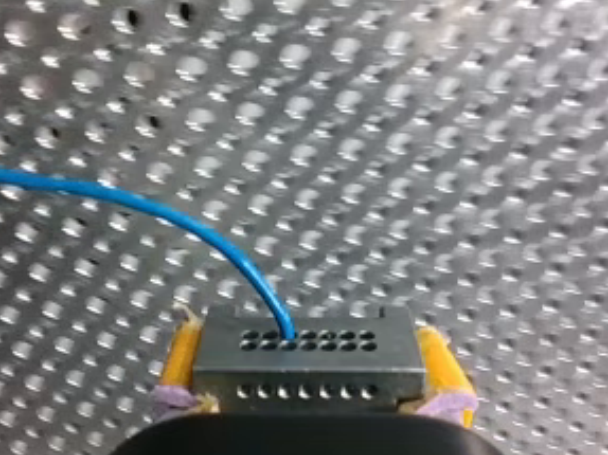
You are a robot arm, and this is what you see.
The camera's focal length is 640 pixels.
The grey connector located at (310, 373) further away than the perforated table located at (537, 138)?
Answer: No
The surface at (229, 320) further away than the surface at (22, 274)?
Answer: No
The surface at (405, 34) further away than the surface at (301, 288)?
Answer: No
